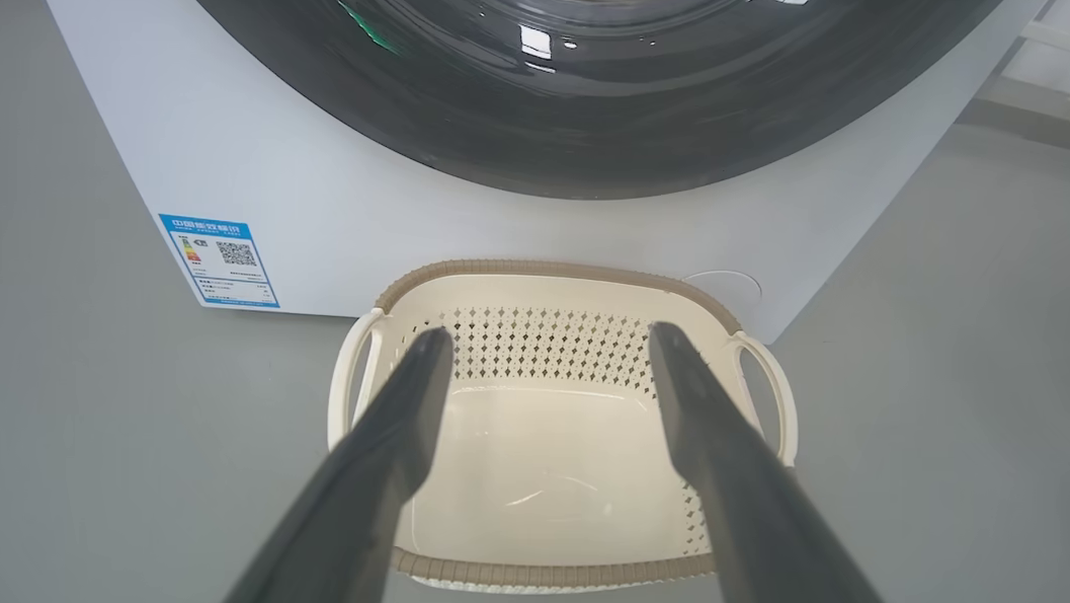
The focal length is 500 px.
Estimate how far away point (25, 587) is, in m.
0.291
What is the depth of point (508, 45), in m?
0.278
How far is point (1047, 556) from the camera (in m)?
0.420
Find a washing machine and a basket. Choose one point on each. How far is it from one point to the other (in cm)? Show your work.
Washing machine: pixel (639, 83), depth ≈ 28.0 cm
Basket: pixel (553, 509), depth ≈ 39.0 cm
Difference in the image plane ≈ 30.2 cm
Depth difference = 39.0 − 28.0 = 11.0 cm
Total distance = √(difference in the image plane² + depth difference²) = √(30.2² + 11.0²) = 32.1 cm
